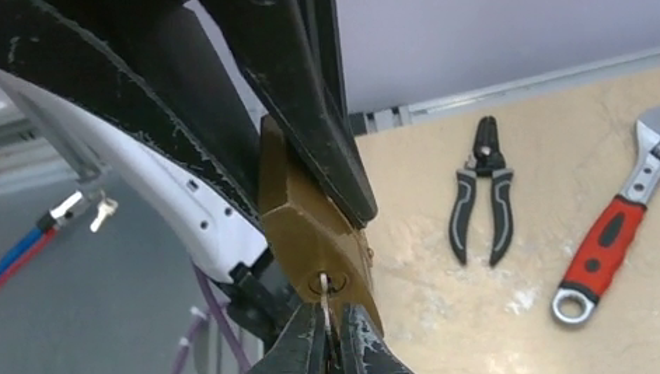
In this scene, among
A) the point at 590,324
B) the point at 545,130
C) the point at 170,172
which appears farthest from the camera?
the point at 545,130

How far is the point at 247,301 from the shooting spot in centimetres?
42.7

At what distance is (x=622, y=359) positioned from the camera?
46.1 centimetres

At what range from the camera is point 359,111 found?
74.1 cm

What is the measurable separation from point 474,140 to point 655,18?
254mm

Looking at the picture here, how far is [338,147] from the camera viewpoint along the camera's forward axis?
150 mm

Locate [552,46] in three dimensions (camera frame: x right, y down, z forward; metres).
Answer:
(0.253, -0.158, 0.690)

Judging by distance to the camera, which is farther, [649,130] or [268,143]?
[649,130]

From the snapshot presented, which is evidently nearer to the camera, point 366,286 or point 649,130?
point 366,286

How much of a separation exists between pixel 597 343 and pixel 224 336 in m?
0.32

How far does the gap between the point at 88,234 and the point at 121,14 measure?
1.982ft

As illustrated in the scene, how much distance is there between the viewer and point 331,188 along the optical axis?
0.16 metres

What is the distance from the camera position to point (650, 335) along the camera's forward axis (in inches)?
18.39

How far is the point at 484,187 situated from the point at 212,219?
0.976 feet

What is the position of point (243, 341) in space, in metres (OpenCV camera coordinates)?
(-0.079, 0.141, 0.551)

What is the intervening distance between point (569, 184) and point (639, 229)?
0.08 meters

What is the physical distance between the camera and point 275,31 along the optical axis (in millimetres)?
124

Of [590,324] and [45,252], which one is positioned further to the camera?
[45,252]

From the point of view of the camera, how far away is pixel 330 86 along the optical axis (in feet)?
0.55

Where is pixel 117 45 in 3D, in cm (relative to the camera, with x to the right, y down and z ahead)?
(-4.2, -2.8, 12.2)

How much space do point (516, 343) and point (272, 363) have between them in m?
0.44

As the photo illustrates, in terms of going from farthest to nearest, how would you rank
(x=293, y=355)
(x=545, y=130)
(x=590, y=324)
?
(x=545, y=130)
(x=590, y=324)
(x=293, y=355)

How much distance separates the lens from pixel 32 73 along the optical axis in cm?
11.9
